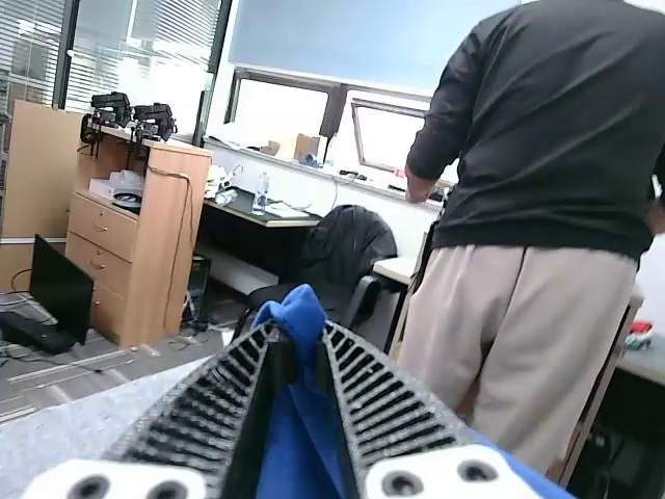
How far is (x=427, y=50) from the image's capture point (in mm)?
2146

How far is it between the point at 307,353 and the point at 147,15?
307.9 centimetres

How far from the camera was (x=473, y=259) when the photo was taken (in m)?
0.756

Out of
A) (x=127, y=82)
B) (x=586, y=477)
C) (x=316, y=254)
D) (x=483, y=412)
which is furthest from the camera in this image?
(x=127, y=82)

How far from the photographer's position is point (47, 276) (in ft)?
6.818

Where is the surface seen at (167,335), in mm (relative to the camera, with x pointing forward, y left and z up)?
(2138, 687, -411)

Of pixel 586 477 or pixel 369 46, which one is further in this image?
pixel 369 46

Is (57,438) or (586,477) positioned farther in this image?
(586,477)

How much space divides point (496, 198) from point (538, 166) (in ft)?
0.243

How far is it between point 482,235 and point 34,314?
2022mm

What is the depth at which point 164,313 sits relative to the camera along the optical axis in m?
2.070

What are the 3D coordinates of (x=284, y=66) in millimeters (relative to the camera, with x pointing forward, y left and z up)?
(2640, 198, 997)

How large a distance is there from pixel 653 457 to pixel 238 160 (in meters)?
2.253

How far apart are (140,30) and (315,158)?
1.280m

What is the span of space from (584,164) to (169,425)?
2.379 ft

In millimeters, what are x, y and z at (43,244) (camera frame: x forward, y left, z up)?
(2083, 1216, -1)

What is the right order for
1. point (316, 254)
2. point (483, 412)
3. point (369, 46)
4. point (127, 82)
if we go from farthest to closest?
1. point (127, 82)
2. point (369, 46)
3. point (316, 254)
4. point (483, 412)

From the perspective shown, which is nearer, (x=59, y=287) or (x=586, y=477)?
(x=586, y=477)

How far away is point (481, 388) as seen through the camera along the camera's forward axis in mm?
807

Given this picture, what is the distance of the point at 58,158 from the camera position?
2097 mm

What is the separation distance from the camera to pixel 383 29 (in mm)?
2268

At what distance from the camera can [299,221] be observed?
1.997m

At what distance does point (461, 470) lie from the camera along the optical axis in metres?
0.074
